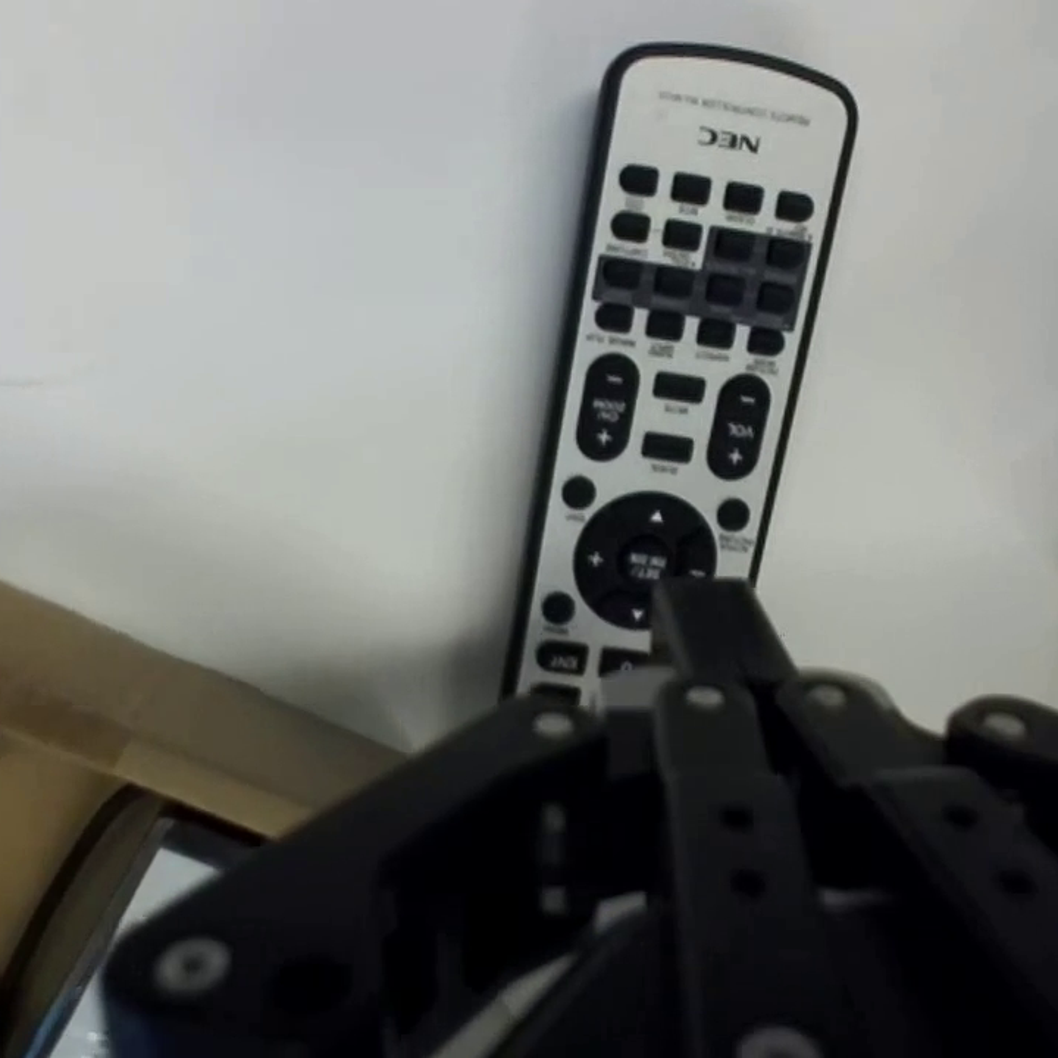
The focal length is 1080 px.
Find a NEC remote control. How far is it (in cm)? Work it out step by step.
Location: (726, 122)
Opposite edges: (558, 362), (794, 401)
Size in pixels = sqrt((794 - 558)^2 + (401 - 362)^2) = 239 px
Actual size: about 4.9 cm
Depth = focal length * actual size / size in pixels = 1080 * 4.9 / 239 = 22.1 cm
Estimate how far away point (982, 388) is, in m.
0.244
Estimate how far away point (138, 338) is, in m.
0.222
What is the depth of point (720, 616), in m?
0.151
